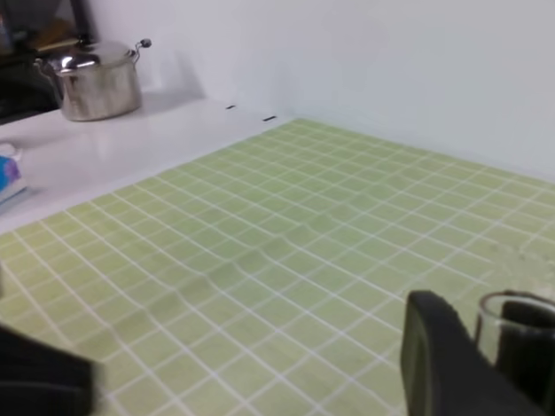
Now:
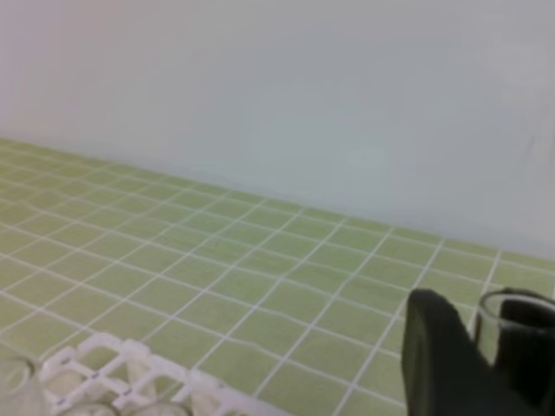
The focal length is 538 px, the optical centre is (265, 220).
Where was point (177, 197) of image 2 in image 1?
[504, 186]
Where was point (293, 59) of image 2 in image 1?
out of view
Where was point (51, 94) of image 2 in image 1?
[386, 96]
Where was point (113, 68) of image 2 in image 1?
[451, 79]
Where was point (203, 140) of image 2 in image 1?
[527, 140]
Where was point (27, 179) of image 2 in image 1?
[372, 164]
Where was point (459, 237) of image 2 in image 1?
out of view
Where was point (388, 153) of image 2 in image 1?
out of view
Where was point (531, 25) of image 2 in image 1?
out of view
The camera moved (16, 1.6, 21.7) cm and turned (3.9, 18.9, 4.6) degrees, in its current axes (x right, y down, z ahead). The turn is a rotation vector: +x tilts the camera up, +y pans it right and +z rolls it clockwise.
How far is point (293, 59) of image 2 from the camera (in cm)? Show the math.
Match in image 1: out of view, so can't triangulate
Estimated depth ~ 52.1 cm
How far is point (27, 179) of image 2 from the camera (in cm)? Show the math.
Match in image 1: (372, 164)
Lens distortion: small
Without the rotation = (372, 164) rotated by (-3.9, -18.9, -4.6) degrees = (189, 200)
Disparity in x = 189 - 27 = 162 px
Pixels from centre = 189 - 265 = -76 px
Depth = (focal length * move right - pixels from centre * move ahead) / disparity = (538 * 16 - (-76) * 21.7) / 162 = (8608 - (-1649.2)) / 162 = 10257.2 / 162 = 63.3 cm
